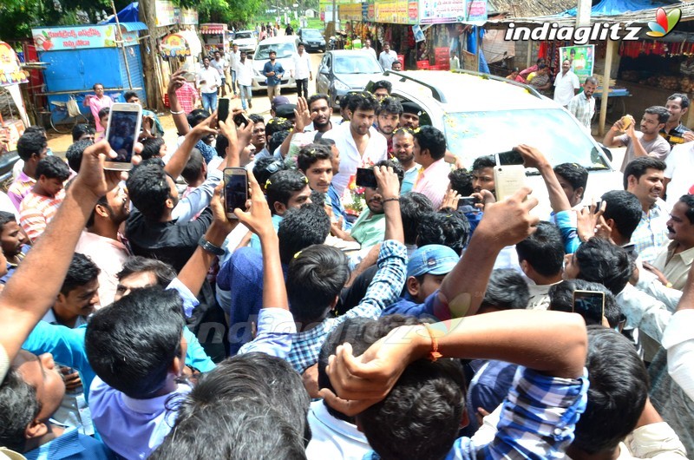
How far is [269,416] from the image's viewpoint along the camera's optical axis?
114cm

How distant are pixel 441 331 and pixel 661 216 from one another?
323 cm

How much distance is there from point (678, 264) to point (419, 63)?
1378cm

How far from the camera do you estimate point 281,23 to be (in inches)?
2392

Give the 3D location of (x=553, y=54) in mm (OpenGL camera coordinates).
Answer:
(5629, 4780, -14578)

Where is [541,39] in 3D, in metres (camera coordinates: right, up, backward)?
(4.00, 3.91, -11.01)

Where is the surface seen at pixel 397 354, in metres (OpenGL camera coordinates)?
(0.10, -0.26, -1.10)

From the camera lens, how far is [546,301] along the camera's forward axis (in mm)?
2336

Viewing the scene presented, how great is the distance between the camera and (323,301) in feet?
6.90

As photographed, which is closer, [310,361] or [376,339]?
[376,339]

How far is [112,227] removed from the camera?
10.1ft

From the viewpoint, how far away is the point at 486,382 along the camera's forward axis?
5.54 ft

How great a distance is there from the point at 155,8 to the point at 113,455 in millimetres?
16563

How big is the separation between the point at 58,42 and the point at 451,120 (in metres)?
12.7

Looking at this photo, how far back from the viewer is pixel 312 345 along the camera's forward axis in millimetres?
2043

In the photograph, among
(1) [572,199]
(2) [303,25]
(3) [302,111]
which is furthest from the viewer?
(2) [303,25]

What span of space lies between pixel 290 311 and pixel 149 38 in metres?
16.1

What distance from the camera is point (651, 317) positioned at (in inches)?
90.5

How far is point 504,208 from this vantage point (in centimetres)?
147

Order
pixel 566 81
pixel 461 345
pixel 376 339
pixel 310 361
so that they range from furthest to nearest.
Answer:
pixel 566 81, pixel 310 361, pixel 376 339, pixel 461 345

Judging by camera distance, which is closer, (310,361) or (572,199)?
(310,361)

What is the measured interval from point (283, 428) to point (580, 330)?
68cm

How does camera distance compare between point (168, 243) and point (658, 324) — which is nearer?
point (658, 324)
